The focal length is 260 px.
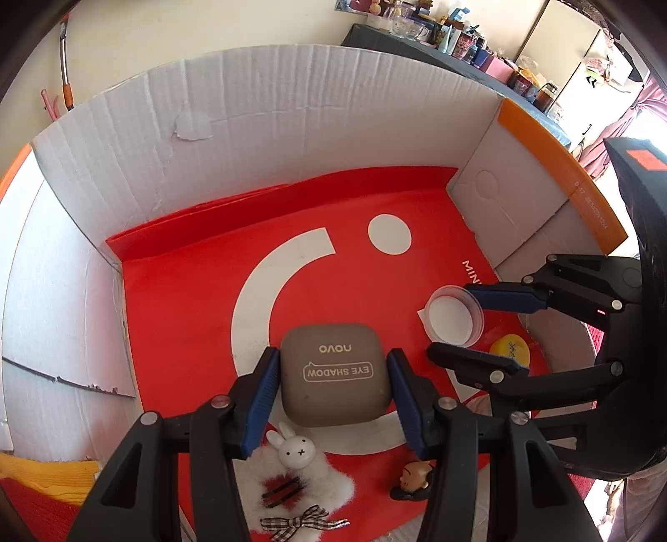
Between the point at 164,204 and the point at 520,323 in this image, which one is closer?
the point at 164,204

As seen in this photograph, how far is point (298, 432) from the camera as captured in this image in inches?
4.32

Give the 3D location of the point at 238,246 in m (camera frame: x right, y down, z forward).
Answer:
(-0.057, -0.026, 0.145)

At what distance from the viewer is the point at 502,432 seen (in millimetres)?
61

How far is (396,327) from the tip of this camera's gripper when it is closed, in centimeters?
4.1

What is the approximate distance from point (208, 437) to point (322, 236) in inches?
5.12

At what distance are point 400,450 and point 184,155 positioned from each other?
18.3 centimetres

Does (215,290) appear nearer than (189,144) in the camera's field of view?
No

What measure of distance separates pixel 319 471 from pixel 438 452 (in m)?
0.06

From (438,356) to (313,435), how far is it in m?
0.08

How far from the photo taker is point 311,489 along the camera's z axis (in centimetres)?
8.5

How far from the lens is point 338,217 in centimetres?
16.7

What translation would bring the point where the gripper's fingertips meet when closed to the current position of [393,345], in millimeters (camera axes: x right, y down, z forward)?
(34, -3, 9)

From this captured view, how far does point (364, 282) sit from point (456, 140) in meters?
0.13

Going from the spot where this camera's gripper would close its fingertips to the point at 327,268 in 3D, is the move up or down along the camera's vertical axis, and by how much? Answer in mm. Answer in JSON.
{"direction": "up", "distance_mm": 47}

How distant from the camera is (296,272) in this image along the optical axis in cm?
14.7

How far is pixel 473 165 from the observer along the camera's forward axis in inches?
6.67

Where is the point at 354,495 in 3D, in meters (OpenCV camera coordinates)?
(0.010, 0.104, 0.098)

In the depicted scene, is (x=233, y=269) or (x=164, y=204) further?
(x=233, y=269)

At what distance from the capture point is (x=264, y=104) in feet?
0.30

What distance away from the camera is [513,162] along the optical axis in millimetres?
134

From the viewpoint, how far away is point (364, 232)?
0.17m

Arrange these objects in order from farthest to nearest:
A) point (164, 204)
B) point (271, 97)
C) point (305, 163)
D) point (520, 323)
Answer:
point (520, 323)
point (305, 163)
point (164, 204)
point (271, 97)

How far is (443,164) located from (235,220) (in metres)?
0.16

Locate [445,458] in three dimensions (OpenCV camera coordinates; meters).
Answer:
(0.030, 0.045, 0.052)

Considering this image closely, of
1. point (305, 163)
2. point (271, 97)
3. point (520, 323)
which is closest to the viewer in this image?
point (271, 97)

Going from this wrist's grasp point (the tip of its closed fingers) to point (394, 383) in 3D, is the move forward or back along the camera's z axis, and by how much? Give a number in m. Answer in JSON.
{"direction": "back", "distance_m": 0.027}
